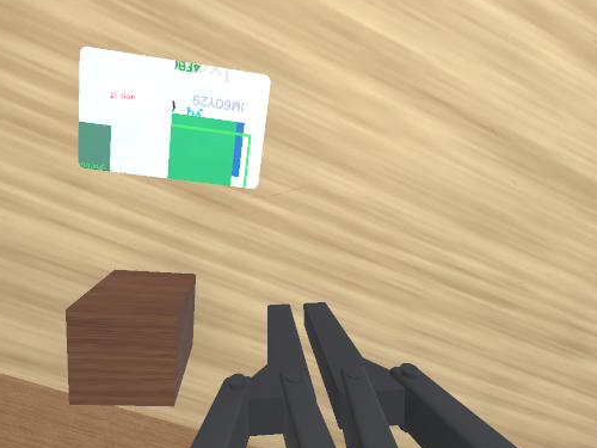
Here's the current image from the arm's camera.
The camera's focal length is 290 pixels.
Please identify which of pixel (584,109) and the block seen at (130,339) is nearest the camera.
The block seen at (130,339).
Of the card seen at (171,118) and pixel (568,48), which is a longer way from the camera?
Pixel (568,48).
Work out how far pixel (364,132) is from the card seen at (171,118). In inches, please.
3.7 inches.
Let me know the depth of pixel (340,172). In inches, please.
6.0 inches.
Measured from the camera, is pixel (194,1) farther than pixel (204,409)? (Y/N)
N.
What's the z-distance of pixel (364,132) from the camera in inches?
5.9 inches.
What's the range from the camera to pixel (238,235) in inches?
5.9 inches.
